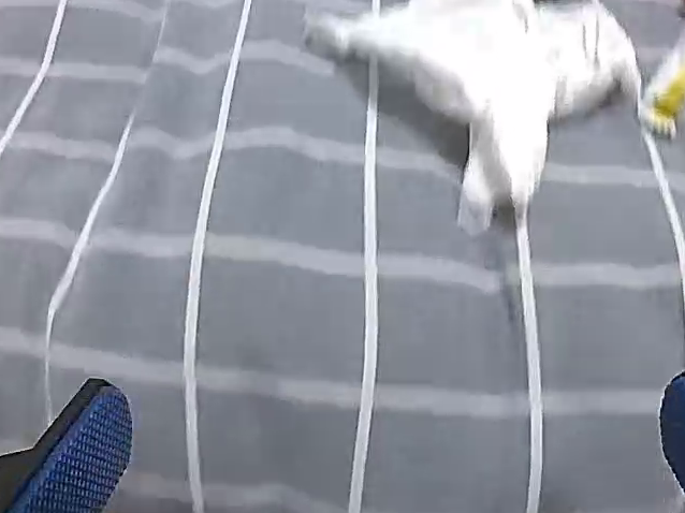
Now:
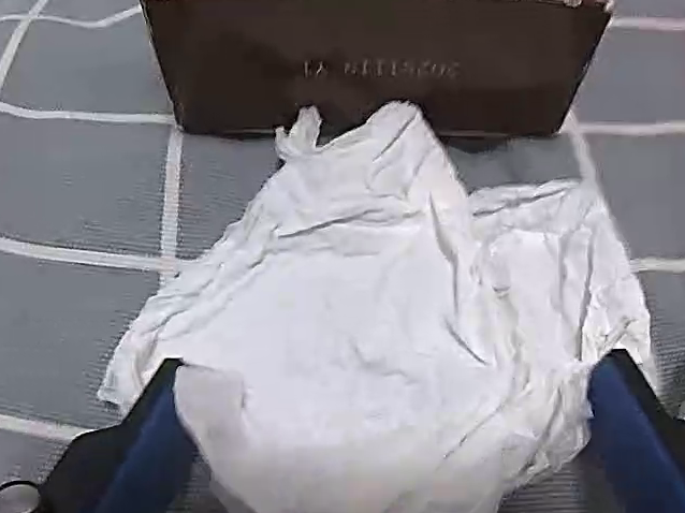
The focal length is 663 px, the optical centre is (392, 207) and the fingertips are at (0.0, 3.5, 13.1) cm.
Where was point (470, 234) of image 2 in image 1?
[535, 14]
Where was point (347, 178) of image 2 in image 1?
out of view
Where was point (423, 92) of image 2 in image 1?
out of view
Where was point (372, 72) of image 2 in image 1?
out of view
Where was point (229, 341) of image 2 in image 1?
[413, 38]
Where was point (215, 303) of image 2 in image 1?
[403, 23]
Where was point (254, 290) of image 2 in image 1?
[427, 14]
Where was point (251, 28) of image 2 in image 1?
out of view
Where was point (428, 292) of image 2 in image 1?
[513, 22]
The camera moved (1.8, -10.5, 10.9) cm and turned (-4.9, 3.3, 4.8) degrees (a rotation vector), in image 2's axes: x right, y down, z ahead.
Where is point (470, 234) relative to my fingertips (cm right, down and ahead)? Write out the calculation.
Match in image 1: (535, 14)
Lens distortion: too large to triangulate
Estimated depth ≈ 12.5 cm
Right of the camera = (x - centre x) × depth / focal length = (470 - 392) × 12.5 / 663 = 1.5 cm
Down from the camera = (y - centre y) × depth / focal length = (234 - 207) × 12.5 / 663 = 0.5 cm
Offset = (right, down, depth) - fingertips = (1.5, 0.5, 12.5) - (0.0, 3.5, 13.1) = (1.5, -3.0, -0.6) cm
Is that point where the fingertips would close? no
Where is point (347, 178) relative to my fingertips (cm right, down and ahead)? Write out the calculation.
Match in image 1: out of view, so can't triangulate
Estimated depth ≈ 13.0 cm
Right of the camera = (x - centre x) × depth / focal length = (347 - 392) × 13.0 / 663 = -0.9 cm
Down from the camera = (y - centre y) × depth / focal length = (178 - 207) × 13.0 / 663 = -0.6 cm
Offset = (right, down, depth) - fingertips = (-0.9, -0.6, 13.0) - (0.0, 3.5, 13.1) = (-0.9, -4.1, -0.1) cm
Is that point where the fingertips would close? no
